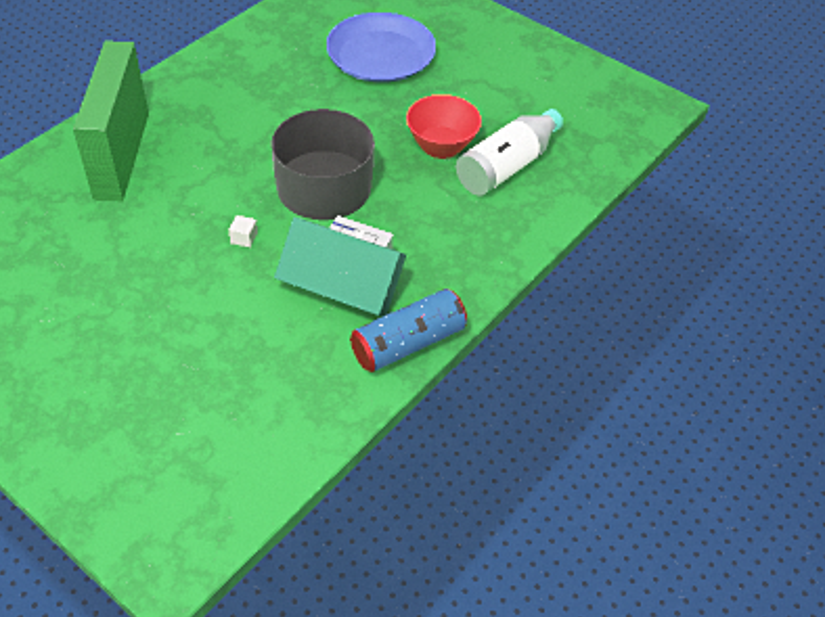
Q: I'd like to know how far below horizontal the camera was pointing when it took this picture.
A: Around 51 degrees
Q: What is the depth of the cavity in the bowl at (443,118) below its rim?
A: Around 0.040 meters
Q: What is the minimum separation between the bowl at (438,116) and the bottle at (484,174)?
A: Around 0.014 meters
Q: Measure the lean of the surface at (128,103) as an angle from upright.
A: Around 0 degrees
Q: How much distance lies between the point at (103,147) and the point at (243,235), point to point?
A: Around 0.207 meters
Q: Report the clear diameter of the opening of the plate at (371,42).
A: Around 0.163 meters
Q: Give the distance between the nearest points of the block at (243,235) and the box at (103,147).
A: Around 0.165 meters
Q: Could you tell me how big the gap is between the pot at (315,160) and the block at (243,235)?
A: Around 0.057 meters
